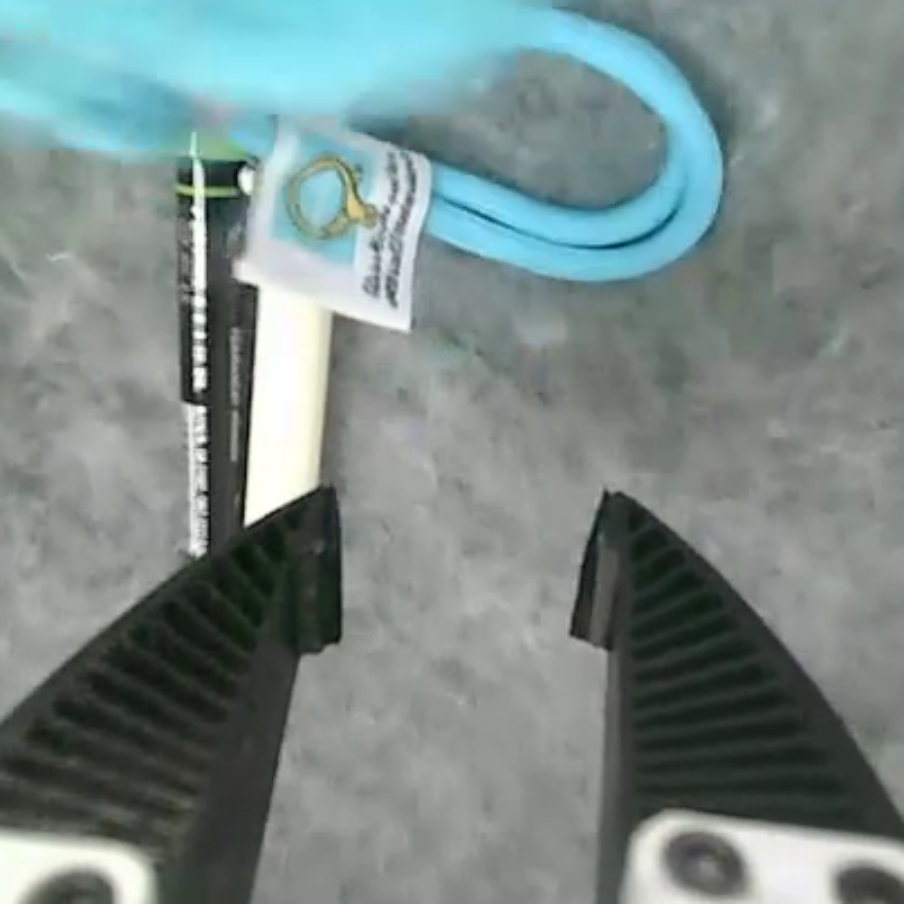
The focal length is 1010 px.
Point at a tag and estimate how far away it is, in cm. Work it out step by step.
Pixel: (342, 198)
Endpoints: (254, 194), (417, 244)
Apparent size = √((417 − 254)² + (244 − 194)²) = 170 px
Actual size ≈ 3.0 cm
Distance from the camera = focal length × actual size ÷ apparent size = 1010 × 3.0 ÷ 170 = 17.8 cm
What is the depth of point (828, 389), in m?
0.184
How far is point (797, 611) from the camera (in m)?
0.194
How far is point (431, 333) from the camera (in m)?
0.183
